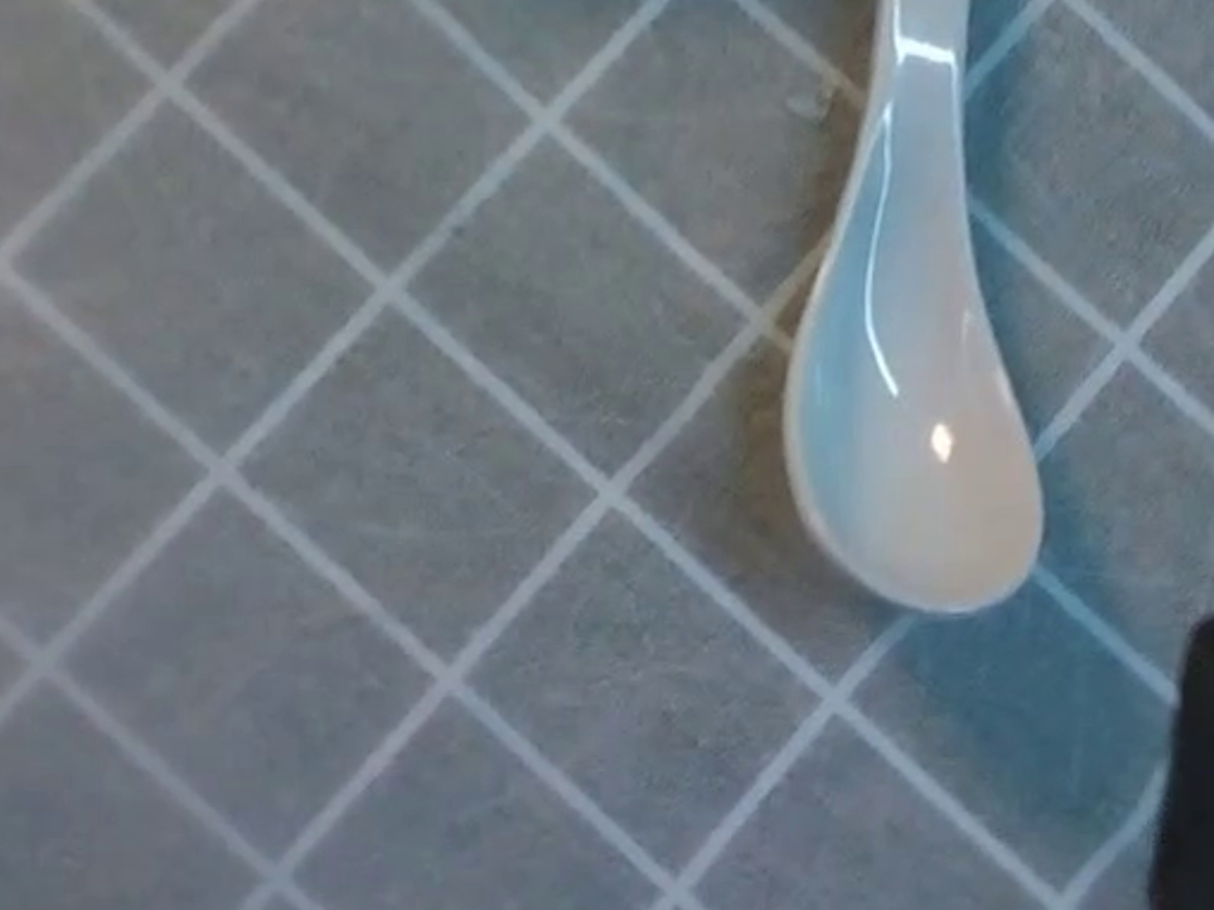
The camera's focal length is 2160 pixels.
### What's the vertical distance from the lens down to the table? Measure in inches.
13.4 in

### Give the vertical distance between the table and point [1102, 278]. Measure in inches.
0.0 in

